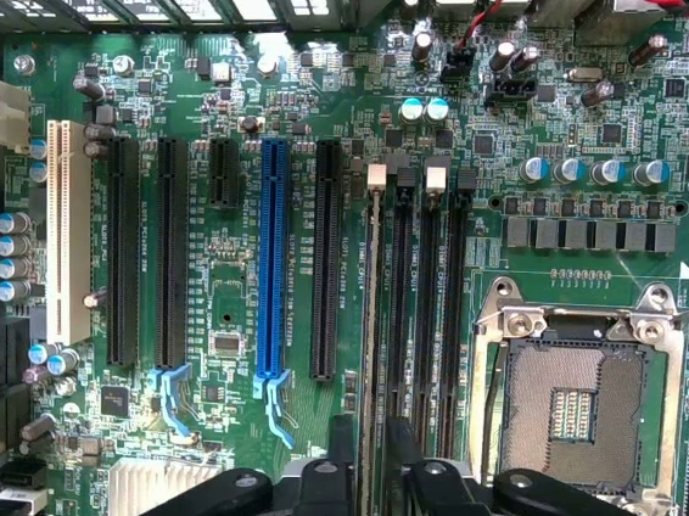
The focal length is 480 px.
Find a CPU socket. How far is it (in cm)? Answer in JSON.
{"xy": [577, 404], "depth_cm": 18.0}
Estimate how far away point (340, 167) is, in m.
0.18
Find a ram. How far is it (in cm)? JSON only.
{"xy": [374, 295], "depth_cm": 18.2}
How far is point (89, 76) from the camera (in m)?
0.19
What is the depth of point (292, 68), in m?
0.18
